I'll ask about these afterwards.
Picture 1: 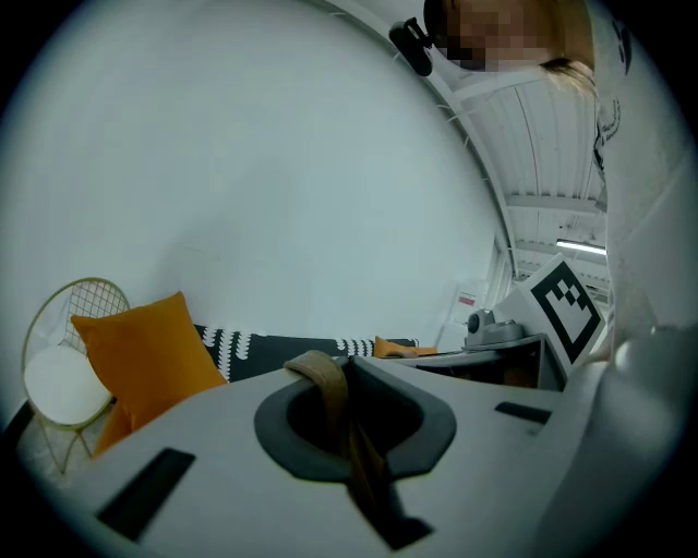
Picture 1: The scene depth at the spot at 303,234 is 0.706 m.
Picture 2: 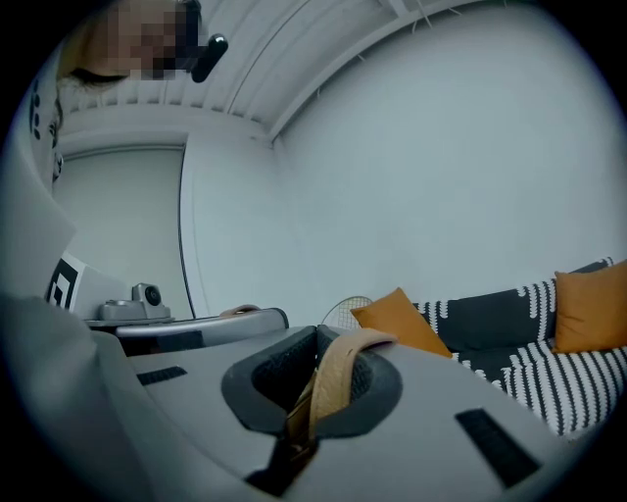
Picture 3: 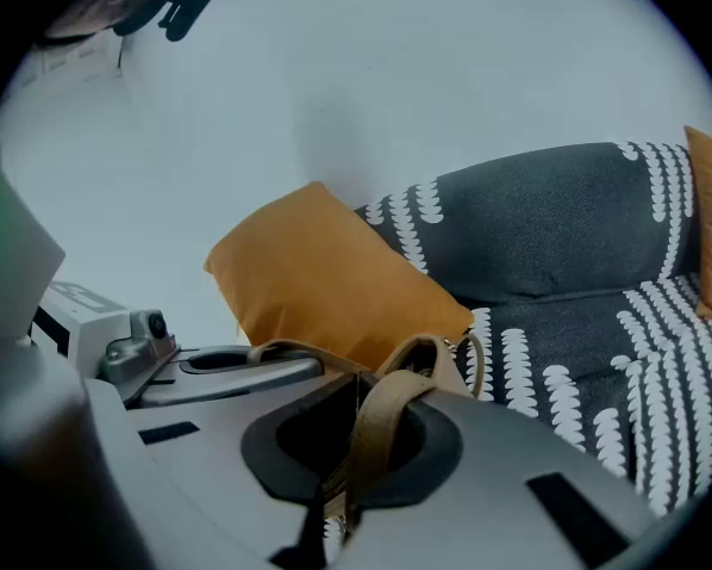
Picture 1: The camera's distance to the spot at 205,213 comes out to 0.474 m.
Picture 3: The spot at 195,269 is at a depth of 0.841 m.
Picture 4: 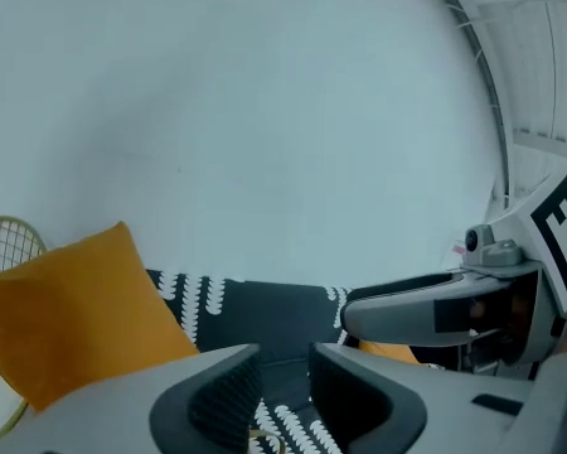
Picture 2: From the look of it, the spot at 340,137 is 1.144 m from the camera.
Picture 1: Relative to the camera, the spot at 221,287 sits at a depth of 0.554 m.
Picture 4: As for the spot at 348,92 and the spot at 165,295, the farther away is the spot at 348,92.
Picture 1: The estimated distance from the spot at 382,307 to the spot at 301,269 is 0.588 m.
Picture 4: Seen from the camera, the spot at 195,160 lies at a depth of 0.475 m.
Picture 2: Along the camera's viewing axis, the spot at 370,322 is 0.719 m out.
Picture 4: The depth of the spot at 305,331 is 0.707 m.
